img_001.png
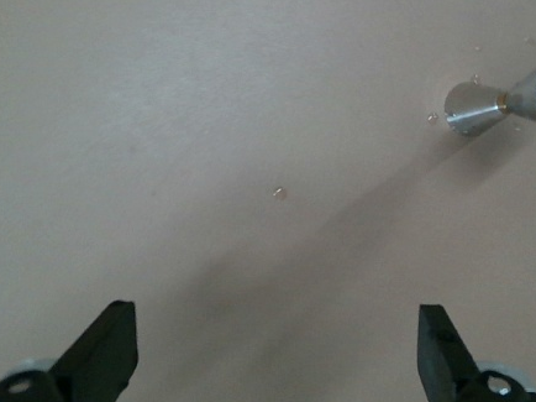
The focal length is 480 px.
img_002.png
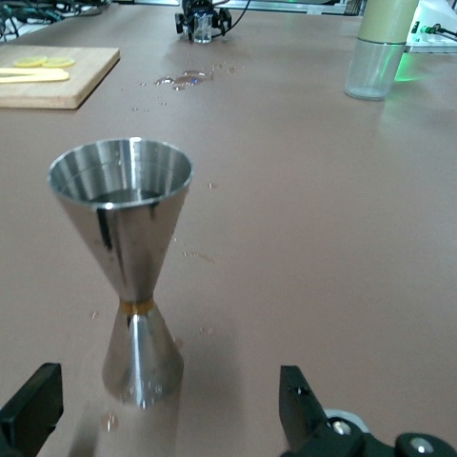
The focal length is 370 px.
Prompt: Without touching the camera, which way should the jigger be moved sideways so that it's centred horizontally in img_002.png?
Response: Right.

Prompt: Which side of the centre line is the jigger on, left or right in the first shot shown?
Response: Right.

